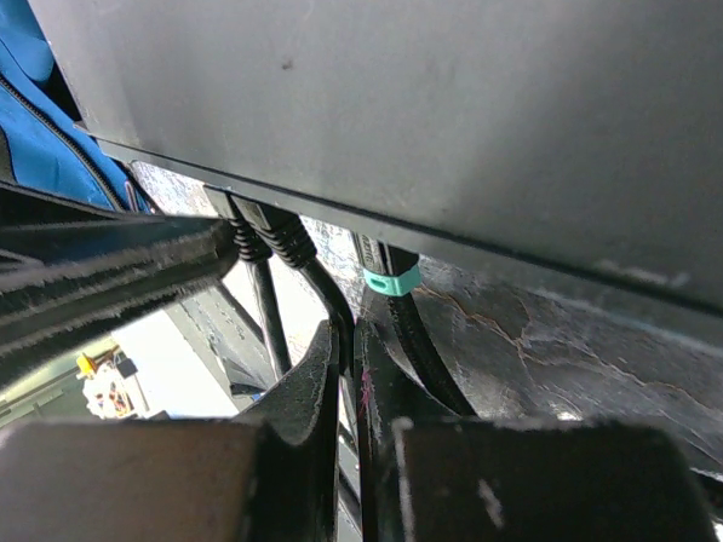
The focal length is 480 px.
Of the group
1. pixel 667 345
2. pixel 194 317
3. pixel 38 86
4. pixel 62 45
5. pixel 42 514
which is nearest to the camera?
pixel 42 514

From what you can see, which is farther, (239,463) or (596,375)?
(596,375)

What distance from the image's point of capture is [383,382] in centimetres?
9.4

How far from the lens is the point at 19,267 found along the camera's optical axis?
8.3cm

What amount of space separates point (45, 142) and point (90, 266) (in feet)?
0.774

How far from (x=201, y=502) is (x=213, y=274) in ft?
0.253

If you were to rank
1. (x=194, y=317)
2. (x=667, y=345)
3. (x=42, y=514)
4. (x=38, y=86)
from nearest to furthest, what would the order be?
1. (x=42, y=514)
2. (x=667, y=345)
3. (x=38, y=86)
4. (x=194, y=317)

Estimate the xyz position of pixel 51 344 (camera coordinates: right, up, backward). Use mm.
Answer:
(-58, -14, -88)

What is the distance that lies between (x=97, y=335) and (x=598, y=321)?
0.316 feet

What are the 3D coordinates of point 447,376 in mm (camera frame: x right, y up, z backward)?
(20, -24, -108)

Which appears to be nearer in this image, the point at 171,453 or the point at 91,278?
the point at 171,453

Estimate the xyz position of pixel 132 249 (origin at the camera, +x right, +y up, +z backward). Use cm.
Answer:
(-4.5, 0.4, -9.2)

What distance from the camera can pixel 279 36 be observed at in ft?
0.163

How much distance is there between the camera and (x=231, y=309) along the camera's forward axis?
0.817 feet

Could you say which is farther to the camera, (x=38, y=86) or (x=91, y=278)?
(x=38, y=86)

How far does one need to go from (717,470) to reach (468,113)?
8.5cm

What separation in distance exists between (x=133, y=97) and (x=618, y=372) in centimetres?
10.6

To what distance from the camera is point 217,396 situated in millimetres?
356

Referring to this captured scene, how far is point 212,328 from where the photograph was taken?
29.0 cm

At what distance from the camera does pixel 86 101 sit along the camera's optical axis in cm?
11.3

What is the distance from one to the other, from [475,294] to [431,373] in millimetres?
20

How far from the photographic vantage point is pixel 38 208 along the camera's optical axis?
111mm

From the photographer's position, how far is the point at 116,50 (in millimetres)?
84
